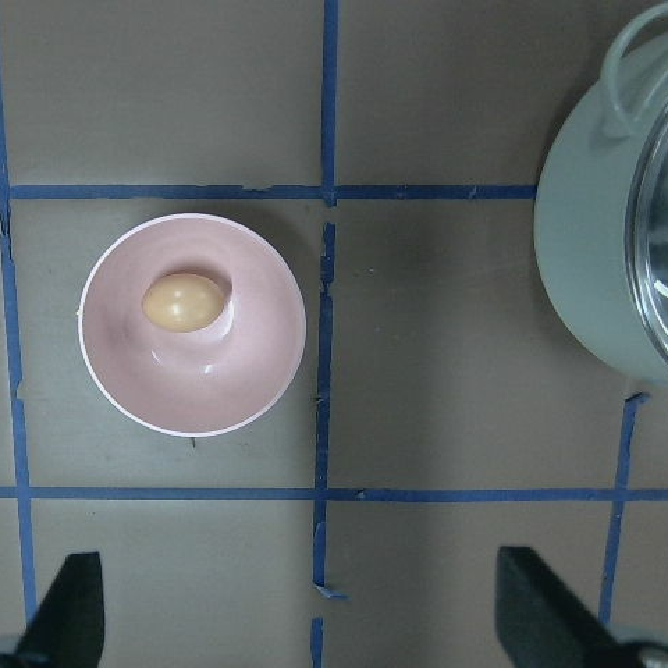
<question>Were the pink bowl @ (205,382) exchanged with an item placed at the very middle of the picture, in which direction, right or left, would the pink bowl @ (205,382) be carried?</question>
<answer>Right</answer>
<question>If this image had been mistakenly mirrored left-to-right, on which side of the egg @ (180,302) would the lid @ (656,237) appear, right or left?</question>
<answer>Left</answer>
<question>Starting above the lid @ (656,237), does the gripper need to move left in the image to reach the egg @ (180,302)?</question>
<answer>Yes</answer>
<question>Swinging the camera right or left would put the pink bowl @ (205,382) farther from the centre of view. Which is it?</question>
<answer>Right</answer>
